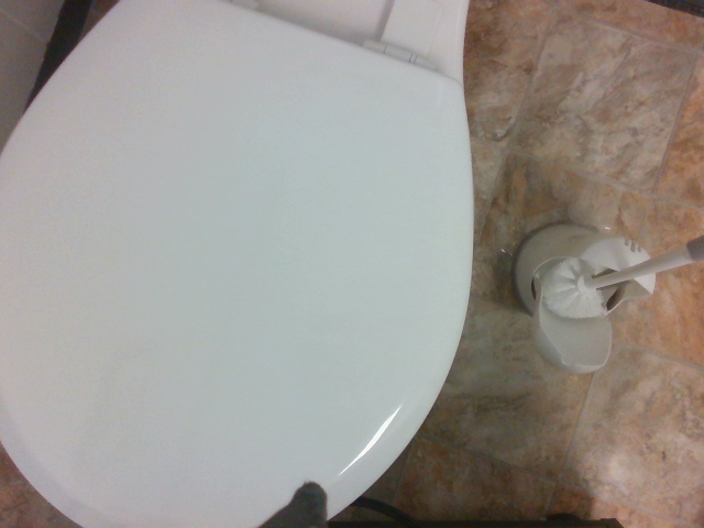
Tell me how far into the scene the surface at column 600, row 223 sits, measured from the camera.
37.5 inches
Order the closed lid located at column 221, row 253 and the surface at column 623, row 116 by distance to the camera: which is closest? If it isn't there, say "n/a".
the closed lid located at column 221, row 253
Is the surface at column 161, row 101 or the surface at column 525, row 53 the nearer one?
the surface at column 161, row 101
